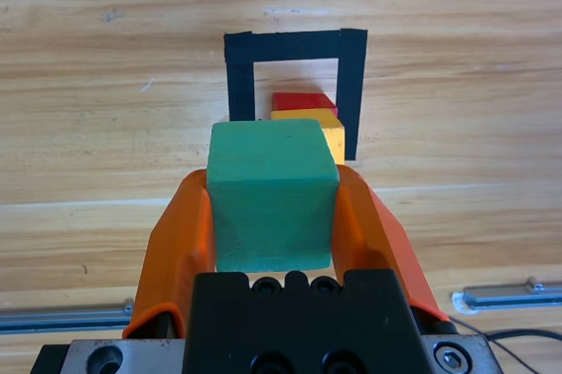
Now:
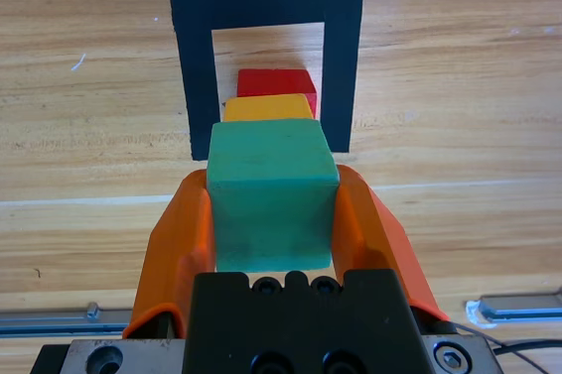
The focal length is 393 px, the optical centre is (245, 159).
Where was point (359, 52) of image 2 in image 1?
[364, 81]
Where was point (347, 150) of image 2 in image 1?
[354, 158]
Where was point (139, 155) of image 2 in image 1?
[187, 161]
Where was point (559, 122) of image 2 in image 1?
[514, 137]
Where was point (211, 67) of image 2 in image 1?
[251, 91]
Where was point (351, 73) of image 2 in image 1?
[357, 97]
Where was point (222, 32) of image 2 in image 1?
[262, 64]
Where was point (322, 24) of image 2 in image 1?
[336, 59]
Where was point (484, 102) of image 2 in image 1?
[457, 120]
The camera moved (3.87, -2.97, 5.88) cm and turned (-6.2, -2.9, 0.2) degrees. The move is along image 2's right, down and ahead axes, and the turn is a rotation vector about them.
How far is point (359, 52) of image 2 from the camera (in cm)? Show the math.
In image 1: (364, 81)
Lens distortion: small
With the camera's turn undone = (364, 81) rotated by (6.2, 2.9, -0.2) degrees = (389, 33)
Parallax in x = 389 − 359 = 30 px
Pixels from centre = 389 − 245 = 144 px
Depth = (focal length × move right − pixels from centre × move ahead) / parallax = (393 × 3.87 − 144 × 5.88) / 30 = (1520.91 − 846.72) / 30 = 674.19 / 30 = 22.5 cm
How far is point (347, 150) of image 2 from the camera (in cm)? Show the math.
In image 1: (354, 158)
Lens distortion: small
With the camera's turn undone = (354, 158) rotated by (6.2, 2.9, -0.2) degrees = (376, 115)
Parallax in y = 115 − 150 = -35 px
Pixels from centre = 115 − 159 = -44 px
Depth = (focal length × move down − pixels from centre × move ahead) / parallax = (393 × (-2.97) − (-44) × 5.88) / (-35) = (-1167.21 − (-258.72)) / (-35) = -908.49 / (-35) = 26.0 cm
